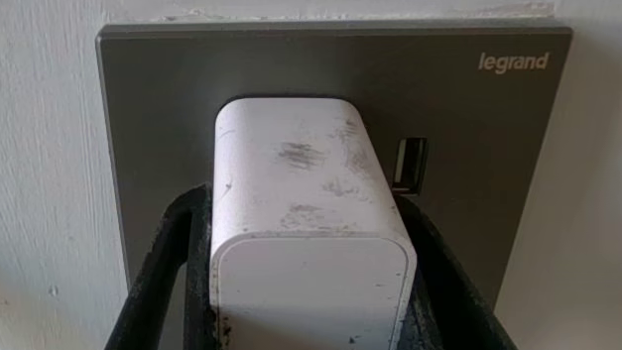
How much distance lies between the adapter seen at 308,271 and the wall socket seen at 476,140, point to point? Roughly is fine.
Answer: They're about 2 inches apart.
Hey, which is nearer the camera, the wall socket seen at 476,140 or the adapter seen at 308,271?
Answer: Going with the adapter.
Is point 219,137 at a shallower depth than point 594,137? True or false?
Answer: True.
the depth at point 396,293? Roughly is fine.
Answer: Approximately 4 inches.
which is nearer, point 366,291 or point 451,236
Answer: That's point 366,291.
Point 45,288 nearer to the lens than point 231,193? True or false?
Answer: False.
